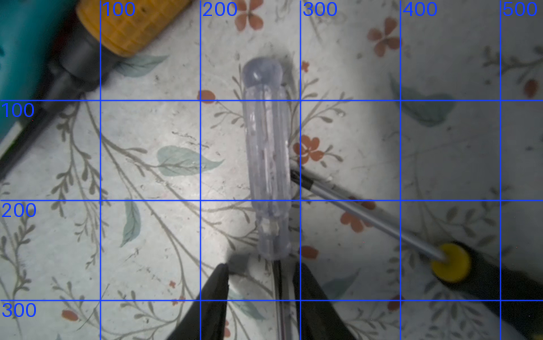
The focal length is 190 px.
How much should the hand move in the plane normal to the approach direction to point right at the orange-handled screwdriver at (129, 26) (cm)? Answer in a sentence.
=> To face the orange-handled screwdriver at (129, 26) head-on, the hand should translate 4.6 cm to the left and 9.9 cm up.
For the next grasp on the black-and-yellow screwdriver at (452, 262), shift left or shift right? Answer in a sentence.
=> Measured against the claw, the black-and-yellow screwdriver at (452, 262) lies right.
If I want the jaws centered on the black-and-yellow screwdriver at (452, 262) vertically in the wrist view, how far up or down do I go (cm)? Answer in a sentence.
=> The up/down offset of the black-and-yellow screwdriver at (452, 262) from the tool axis, in the gripper's own frame, is 2.1 cm up.
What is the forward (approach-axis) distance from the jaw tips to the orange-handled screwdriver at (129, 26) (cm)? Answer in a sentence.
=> Measured along the approach axis, the fingertips are short of the orange-handled screwdriver at (129, 26) by 2.0 cm.
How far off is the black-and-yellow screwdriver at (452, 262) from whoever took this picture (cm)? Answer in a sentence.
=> The depth of the black-and-yellow screwdriver at (452, 262) is 7.6 cm.
